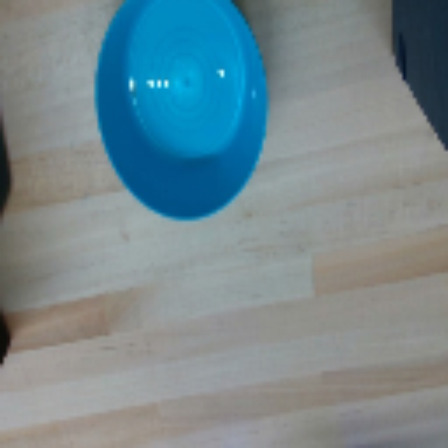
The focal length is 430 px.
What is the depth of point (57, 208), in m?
0.383
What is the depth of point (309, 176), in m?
0.370
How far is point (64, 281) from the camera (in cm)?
40.6
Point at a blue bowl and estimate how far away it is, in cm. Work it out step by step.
Position in the image: (183, 92)
Opposite edges: (99, 110), (264, 110)
Apparent size = 264 - 99 = 165 px
True size ~ 12.8 cm
Depth = focal length * true size / apparent size = 430 * 12.8 / 165 = 33.4 cm
